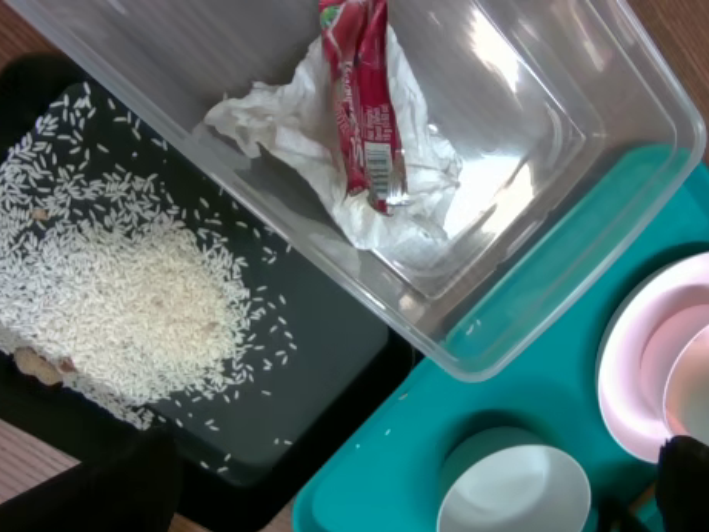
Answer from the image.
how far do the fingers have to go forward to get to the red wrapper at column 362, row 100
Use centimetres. 21.8 centimetres
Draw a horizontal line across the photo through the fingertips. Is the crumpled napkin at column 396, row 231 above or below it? above
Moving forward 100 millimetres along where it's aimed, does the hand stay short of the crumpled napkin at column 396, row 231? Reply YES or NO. YES
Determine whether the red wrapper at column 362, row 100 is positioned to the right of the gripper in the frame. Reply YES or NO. NO
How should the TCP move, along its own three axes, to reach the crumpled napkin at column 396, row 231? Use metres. left by 0.016 metres, down by 0.036 metres, forward by 0.215 metres
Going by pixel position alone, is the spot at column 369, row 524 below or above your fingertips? below
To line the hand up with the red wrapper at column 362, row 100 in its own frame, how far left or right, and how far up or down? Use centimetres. left by 3.3 centimetres, up by 3.9 centimetres
